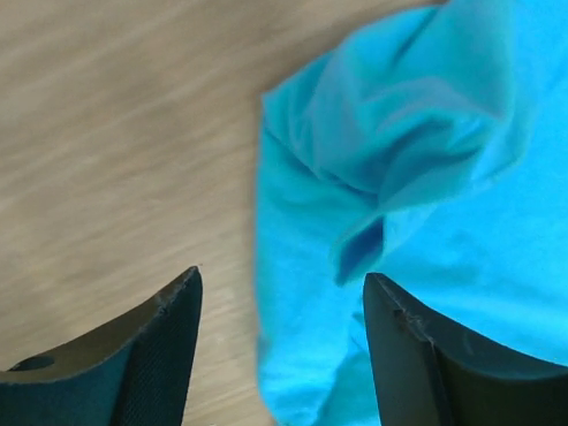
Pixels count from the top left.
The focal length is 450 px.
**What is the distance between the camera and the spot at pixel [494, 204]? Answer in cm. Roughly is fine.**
About 24 centimetres from the camera.

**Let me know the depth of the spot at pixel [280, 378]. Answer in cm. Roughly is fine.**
Around 24 centimetres.

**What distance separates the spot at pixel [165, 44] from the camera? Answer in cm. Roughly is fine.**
It's 23 centimetres away.

